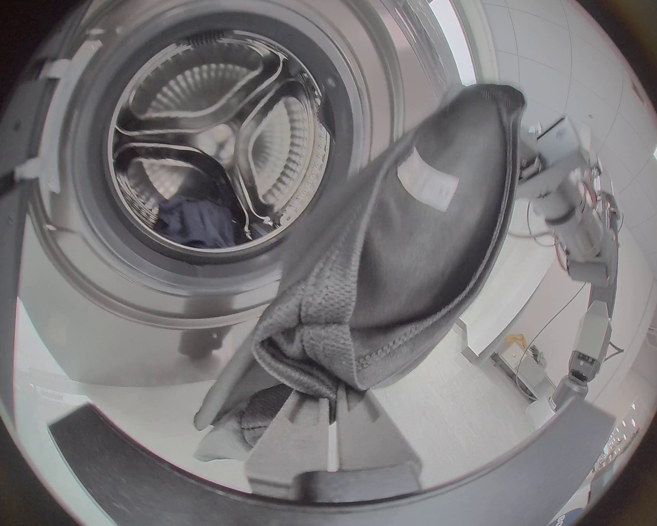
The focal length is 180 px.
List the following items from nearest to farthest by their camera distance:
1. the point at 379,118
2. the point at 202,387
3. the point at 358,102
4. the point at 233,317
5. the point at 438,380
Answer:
1. the point at 358,102
2. the point at 379,118
3. the point at 233,317
4. the point at 202,387
5. the point at 438,380

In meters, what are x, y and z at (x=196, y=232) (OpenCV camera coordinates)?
(-0.212, -0.049, 0.243)

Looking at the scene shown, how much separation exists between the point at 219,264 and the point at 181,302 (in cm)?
7.9

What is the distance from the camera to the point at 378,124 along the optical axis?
197mm

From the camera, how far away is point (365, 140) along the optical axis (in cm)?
20.4

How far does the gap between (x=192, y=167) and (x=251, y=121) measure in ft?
0.553

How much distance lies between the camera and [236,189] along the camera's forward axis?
1.316 feet

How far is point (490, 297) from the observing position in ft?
5.575

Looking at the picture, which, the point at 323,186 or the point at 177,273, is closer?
the point at 177,273

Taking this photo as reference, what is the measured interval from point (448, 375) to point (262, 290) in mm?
1253

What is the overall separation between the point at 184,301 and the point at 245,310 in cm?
9.7

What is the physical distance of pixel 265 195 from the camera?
0.473 m

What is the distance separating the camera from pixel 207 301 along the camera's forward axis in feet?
0.688

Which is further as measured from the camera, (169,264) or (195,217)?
(195,217)

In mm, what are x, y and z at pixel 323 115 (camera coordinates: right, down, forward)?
(-7, -201, 199)

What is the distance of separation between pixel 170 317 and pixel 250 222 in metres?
0.353

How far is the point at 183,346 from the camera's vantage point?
0.719ft

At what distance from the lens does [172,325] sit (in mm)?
189

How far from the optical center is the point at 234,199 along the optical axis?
41.6cm

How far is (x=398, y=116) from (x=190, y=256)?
0.355 m

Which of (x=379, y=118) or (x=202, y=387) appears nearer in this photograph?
(x=379, y=118)

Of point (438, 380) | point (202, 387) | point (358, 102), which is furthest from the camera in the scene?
point (438, 380)

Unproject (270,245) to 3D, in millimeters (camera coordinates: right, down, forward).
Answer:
(-97, -29, 286)
